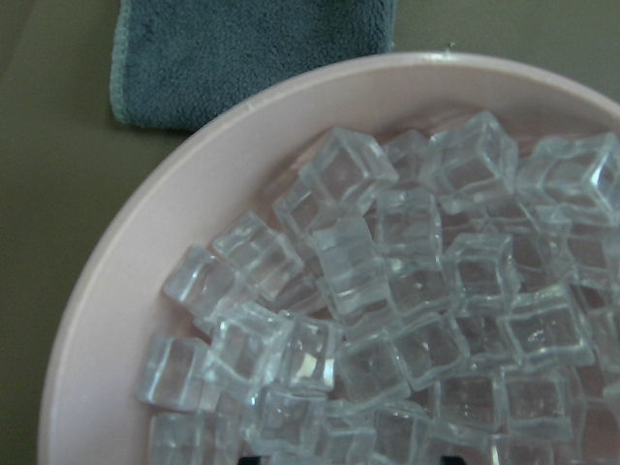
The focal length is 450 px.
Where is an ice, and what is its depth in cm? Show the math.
Position in the image: (468, 170)
Opposite edges: (452, 130), (486, 201)
Size in the image = sqrt((486 - 452)^2 + (201 - 130)^2) = 79 px
Real size: about 2.7 cm
Distance from the camera = focal length * real size / size in the image = 450 * 2.7 / 79 = 15.4 cm
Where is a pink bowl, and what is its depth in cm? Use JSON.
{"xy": [211, 179], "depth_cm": 13.1}
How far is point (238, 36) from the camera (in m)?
0.203
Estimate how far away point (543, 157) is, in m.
0.138
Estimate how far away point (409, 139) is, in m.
0.153
